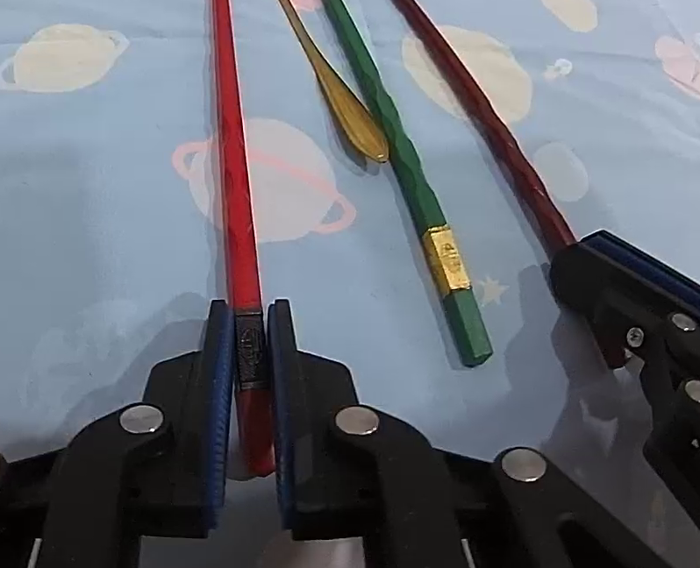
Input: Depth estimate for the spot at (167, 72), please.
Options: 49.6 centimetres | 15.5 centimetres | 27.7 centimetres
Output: 15.5 centimetres
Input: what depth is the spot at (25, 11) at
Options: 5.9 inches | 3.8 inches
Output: 5.9 inches
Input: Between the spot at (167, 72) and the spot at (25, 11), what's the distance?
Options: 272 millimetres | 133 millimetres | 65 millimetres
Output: 65 millimetres
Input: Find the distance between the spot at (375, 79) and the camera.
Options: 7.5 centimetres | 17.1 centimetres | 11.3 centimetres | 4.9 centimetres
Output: 17.1 centimetres
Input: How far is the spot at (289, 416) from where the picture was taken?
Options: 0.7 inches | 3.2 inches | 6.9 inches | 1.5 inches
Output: 3.2 inches
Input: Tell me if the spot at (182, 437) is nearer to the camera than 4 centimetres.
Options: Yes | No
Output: No
